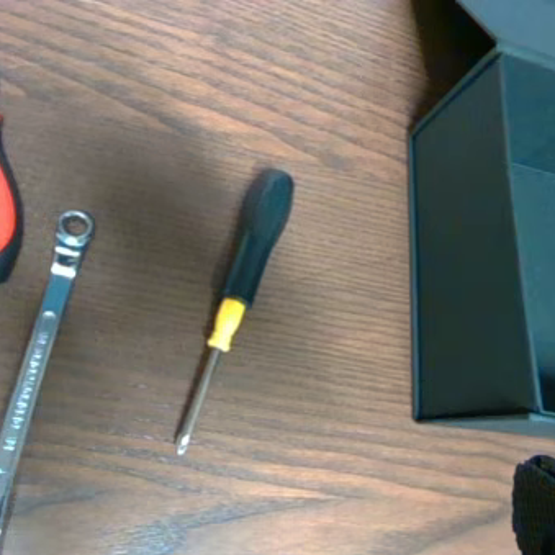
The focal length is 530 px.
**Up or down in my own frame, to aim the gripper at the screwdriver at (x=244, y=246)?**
Down.

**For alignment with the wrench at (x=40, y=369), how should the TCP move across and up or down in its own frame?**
9.1 cm left, 5.5 cm down.

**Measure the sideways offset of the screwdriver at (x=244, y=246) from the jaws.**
0.5 cm left.

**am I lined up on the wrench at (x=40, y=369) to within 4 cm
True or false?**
False.

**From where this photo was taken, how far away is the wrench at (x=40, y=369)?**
22.5 cm.

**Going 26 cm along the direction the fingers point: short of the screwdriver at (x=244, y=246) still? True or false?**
False.

